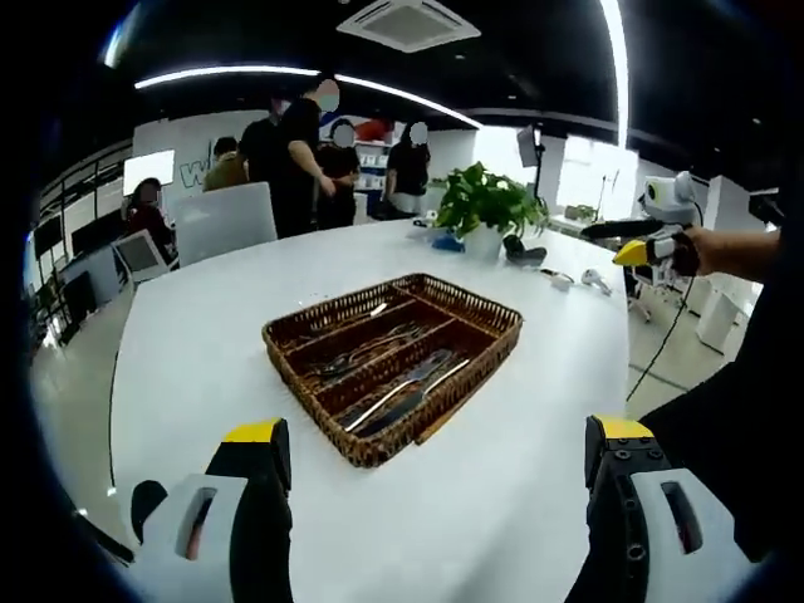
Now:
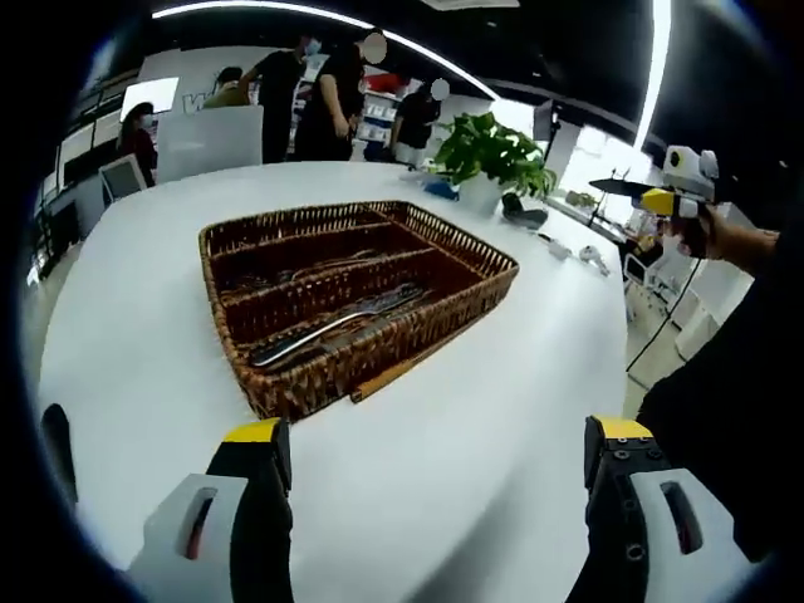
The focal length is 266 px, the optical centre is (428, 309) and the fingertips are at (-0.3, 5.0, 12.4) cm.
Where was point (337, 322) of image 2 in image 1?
[393, 391]
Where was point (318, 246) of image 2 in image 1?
[362, 330]
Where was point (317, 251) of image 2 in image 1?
[362, 335]
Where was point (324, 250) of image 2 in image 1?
[368, 332]
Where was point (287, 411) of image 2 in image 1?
[376, 458]
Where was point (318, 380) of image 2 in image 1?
[396, 434]
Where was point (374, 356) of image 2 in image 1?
[428, 413]
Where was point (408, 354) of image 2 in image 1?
[450, 407]
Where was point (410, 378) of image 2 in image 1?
[453, 424]
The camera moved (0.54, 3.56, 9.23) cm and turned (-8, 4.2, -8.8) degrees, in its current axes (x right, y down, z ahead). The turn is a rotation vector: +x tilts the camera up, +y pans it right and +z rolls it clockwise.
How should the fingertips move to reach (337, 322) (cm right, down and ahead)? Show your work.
In image 1: (393, 391)
Lens distortion: too large to triangulate
Depth ≈ 23.5 cm
Right of the camera ≈ -8.4 cm
Down from the camera ≈ 1.1 cm
Offset = (right, down, depth) − fingertips = (-8.4, 1.1, 23.5) − (-0.3, 5.0, 12.4) = (-8.1, -3.9, 11.1) cm
If I closed now, would that point be between the fingertips? no
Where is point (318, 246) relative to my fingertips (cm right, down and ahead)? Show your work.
In image 1: (362, 330)
Lens distortion: too large to triangulate
Depth ≈ 29.3 cm
Right of the camera ≈ -13.2 cm
Down from the camera ≈ -7.5 cm
Offset = (right, down, depth) − fingertips = (-13.2, -7.5, 29.3) − (-0.3, 5.0, 12.4) = (-12.9, -12.5, 16.9) cm
If I closed now, would that point be between the fingertips? no
